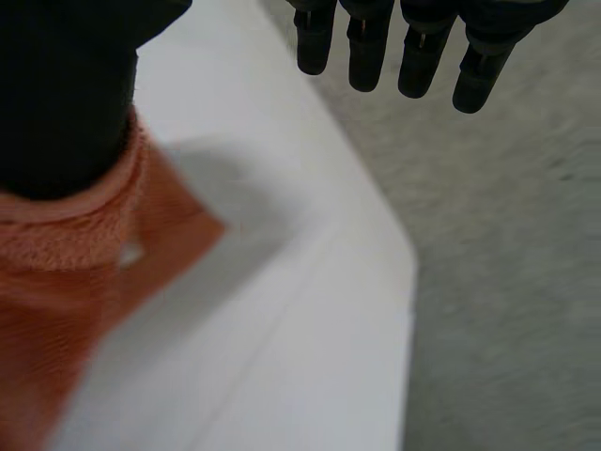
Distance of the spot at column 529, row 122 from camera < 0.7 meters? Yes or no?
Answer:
yes
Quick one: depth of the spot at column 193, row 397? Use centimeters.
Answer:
14.7 centimeters
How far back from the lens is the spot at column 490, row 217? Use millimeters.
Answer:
501 millimeters
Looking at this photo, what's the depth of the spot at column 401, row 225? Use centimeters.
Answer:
54.6 centimeters
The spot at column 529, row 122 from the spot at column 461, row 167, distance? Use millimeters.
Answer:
92 millimeters
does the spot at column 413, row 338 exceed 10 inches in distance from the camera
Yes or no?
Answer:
yes
